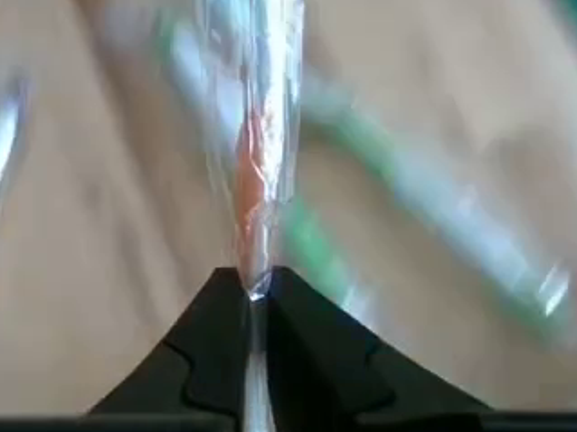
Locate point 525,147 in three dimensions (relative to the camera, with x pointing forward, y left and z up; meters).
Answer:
(0.243, -0.091, 0.027)

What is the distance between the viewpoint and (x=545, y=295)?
8.97 inches

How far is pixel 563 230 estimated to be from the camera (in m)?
0.238

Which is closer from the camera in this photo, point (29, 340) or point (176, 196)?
point (29, 340)

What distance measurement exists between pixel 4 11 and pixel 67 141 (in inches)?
2.16

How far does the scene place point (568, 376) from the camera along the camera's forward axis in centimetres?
22.1

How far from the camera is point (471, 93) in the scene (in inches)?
9.59

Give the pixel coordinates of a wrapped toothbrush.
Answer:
(257,78)

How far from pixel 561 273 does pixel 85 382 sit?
6.85 inches

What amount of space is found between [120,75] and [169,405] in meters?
0.163

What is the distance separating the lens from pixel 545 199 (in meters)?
0.240

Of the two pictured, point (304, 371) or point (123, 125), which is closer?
point (304, 371)

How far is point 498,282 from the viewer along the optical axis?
223 millimetres

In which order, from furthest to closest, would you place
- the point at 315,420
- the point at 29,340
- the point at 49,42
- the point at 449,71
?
the point at 449,71 > the point at 49,42 > the point at 29,340 > the point at 315,420

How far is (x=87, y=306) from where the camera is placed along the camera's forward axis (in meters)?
0.175

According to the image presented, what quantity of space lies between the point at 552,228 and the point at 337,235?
0.087 m

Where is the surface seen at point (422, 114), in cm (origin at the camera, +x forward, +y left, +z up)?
(23.3, -5.0, 3.9)

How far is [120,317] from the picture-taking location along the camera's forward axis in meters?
0.177
